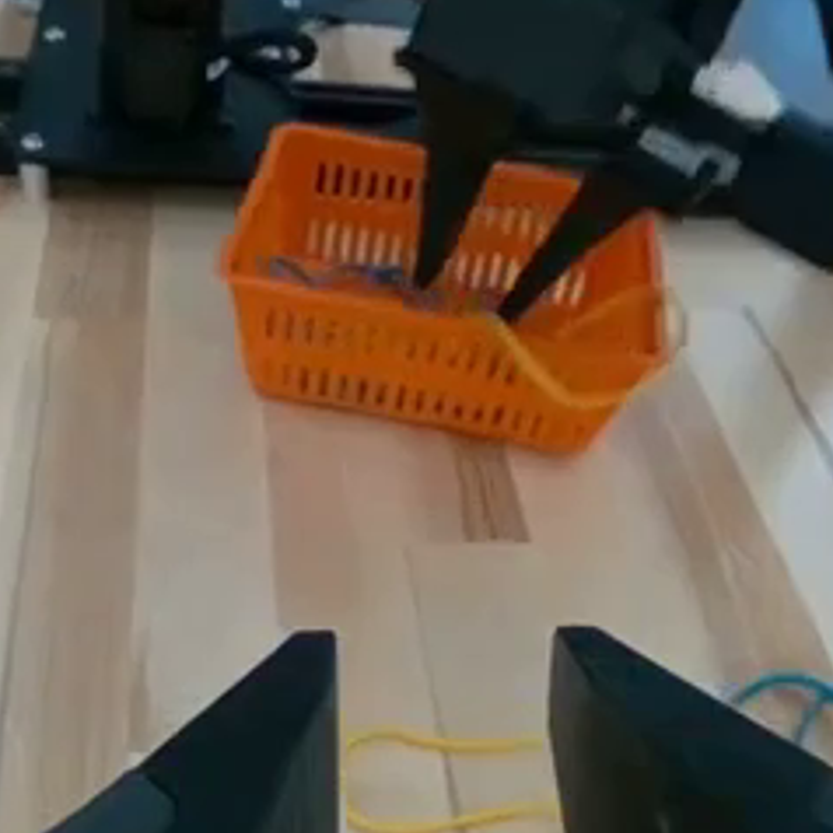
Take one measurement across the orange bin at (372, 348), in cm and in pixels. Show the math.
Actual size ≈ 15.4 cm
Edge pixels: (230, 248), (663, 333)
Apparent size = √((663 − 230)² + (333 − 248)²) = 441 px
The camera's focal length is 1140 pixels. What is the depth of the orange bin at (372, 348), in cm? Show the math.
Distance = focal length × actual size / apparent size = 1140 × 15.4 / 441 = 39.8 cm
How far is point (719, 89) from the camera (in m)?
0.311
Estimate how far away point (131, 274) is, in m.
0.466
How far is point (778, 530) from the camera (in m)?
0.406
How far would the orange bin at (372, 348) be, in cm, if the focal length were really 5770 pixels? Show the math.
Distance = focal length × actual size / apparent size = 5770 × 15.4 / 441 = 201.5 cm
